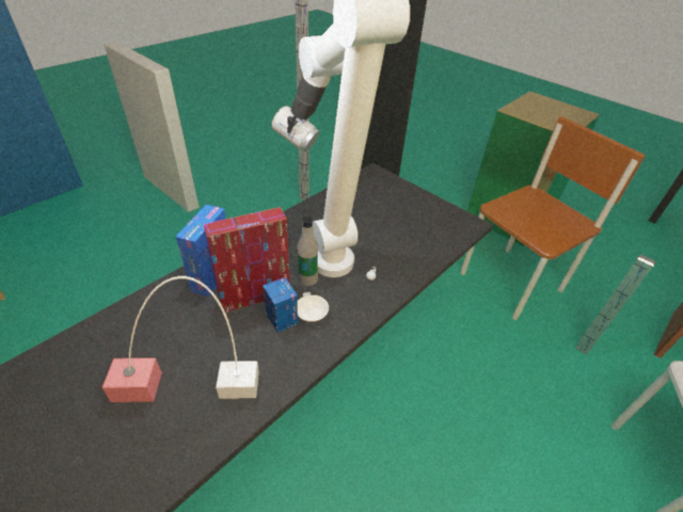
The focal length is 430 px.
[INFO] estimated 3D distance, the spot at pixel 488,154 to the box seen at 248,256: 1.9 m
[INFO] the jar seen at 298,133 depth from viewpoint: 1.3 m
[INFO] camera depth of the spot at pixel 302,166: 2.7 m
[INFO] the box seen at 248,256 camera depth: 1.1 m
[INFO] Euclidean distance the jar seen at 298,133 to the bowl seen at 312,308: 0.5 m
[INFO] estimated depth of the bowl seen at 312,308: 1.2 m
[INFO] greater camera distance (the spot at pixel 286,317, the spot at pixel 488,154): the spot at pixel 488,154
